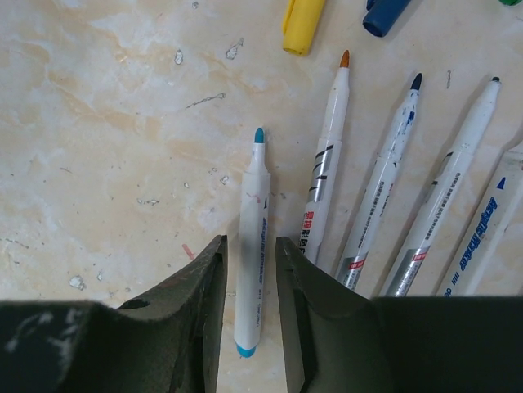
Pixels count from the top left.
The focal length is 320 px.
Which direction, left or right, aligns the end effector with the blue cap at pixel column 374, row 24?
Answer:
Right.
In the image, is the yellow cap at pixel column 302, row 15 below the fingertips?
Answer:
No.
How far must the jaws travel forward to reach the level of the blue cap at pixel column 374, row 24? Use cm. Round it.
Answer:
5 cm.
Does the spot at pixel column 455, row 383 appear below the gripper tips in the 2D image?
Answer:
Yes.
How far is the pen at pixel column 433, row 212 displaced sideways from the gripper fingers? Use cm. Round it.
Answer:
Right: 8 cm.
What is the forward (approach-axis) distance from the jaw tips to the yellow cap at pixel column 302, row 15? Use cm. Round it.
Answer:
5 cm.
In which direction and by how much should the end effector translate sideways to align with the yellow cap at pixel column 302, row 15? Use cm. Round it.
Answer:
Right: 2 cm.
